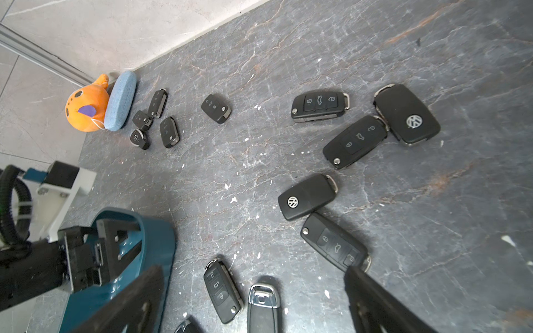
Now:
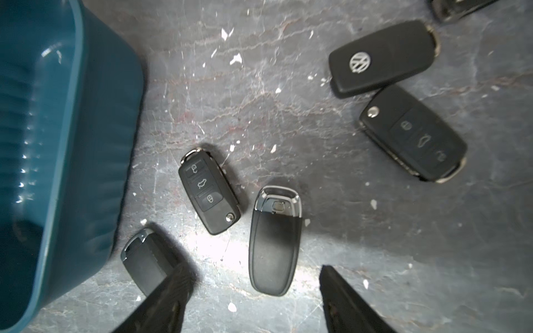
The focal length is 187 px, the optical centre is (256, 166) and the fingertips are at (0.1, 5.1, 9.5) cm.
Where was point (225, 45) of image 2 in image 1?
[227, 192]
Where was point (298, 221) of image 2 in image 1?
[277, 311]
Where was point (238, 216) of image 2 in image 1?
[239, 308]
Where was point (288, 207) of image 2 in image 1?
[268, 300]
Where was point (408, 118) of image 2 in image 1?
[325, 234]
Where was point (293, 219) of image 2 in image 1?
[271, 309]
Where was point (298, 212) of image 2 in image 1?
[275, 304]
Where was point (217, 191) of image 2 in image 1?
[225, 290]
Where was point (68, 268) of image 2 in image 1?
out of view
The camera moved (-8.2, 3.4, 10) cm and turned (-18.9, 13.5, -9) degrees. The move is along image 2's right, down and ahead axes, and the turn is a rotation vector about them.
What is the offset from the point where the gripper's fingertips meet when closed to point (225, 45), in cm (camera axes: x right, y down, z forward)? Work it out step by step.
In image 1: (227, 192)
Lens distortion: small, but non-square pixels can throw off triangulation
Estimated depth ≈ 16.9 cm
Right of the camera ≈ -2.8 cm
Down from the camera ≈ -10.3 cm
From the fingertips = (right, down, depth) − fingertips = (-2.8, -10.3, 16.9) − (0.1, 5.1, 9.5) = (-2.9, -15.4, 7.4) cm
Between the fingers? no
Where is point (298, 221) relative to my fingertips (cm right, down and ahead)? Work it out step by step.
In image 1: (277, 311)
Lens distortion: small
Corrected for the turn = (277, 311) rotated by (18.9, -13.5, 9) degrees = (218, 229)
Parallax in x = 218 − 298 = -80 px
Pixels from centre = 218 − 256 = -38 px
Depth = (focal length × move right − pixels from centre × move ahead) / parallax = (187 × (-8.2) − (-38) × 10) / (-80) = (-1533.4 − (-380)) / (-80) = -1153.4 / (-80) = 14.4 cm
Right of the camera ≈ 3.2 cm
Down from the camera ≈ 4.0 cm
From the fingertips = (right, down, depth) − fingertips = (3.2, 4.0, 14.4) − (0.1, 5.1, 9.5) = (3.1, -1.1, 4.9) cm
Between the fingers? no
